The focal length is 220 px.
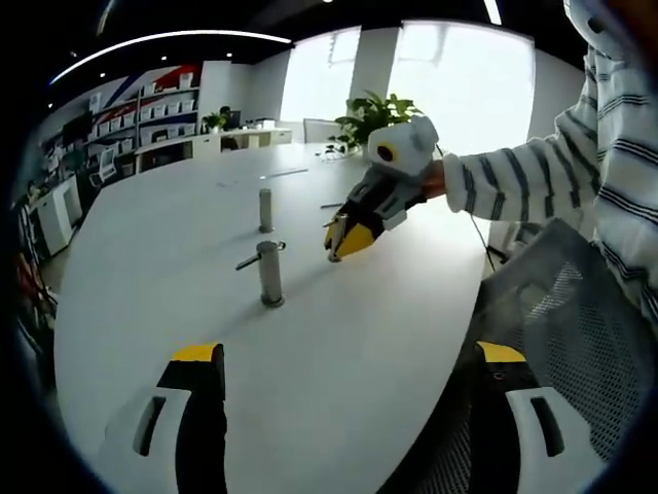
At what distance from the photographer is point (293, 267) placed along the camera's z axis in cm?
26.4

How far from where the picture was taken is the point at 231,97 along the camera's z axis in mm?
3650

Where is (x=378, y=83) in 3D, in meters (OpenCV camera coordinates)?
(0.458, -2.188, 2.206)

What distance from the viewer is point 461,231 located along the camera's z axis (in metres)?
0.443

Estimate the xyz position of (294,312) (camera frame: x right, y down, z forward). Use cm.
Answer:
(-4.8, 5.9, 20.7)

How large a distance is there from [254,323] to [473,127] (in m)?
2.616

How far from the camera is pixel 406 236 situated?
1.233 ft

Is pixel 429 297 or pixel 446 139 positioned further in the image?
pixel 446 139

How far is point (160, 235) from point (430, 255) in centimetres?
45.2

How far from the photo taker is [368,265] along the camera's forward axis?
0.952ft

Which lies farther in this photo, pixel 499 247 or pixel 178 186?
pixel 499 247

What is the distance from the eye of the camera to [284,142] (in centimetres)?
297.0

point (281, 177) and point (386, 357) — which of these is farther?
point (281, 177)

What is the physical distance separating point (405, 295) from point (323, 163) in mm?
700

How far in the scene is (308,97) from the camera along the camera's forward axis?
10.076 feet

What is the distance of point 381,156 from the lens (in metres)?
0.244

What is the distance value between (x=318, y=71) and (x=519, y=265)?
4.008 metres
